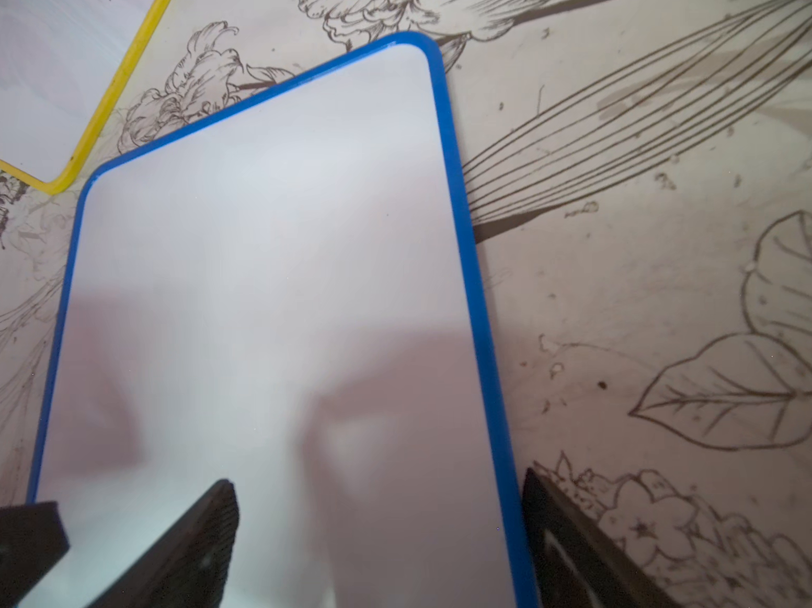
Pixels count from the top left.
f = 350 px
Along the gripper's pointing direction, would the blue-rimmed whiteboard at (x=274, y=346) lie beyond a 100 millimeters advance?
No.
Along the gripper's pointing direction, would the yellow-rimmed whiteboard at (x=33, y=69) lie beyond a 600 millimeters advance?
No.
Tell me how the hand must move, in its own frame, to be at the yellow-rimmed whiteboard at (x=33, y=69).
You'd move 26.9 centimeters to the left, 11.5 centimeters up and 25.1 centimeters forward.
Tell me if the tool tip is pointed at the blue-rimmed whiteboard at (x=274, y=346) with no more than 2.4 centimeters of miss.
No.
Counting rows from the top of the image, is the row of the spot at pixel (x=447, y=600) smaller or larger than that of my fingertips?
The row number is larger for the spot at pixel (x=447, y=600).
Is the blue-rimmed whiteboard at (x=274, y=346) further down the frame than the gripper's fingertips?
No.
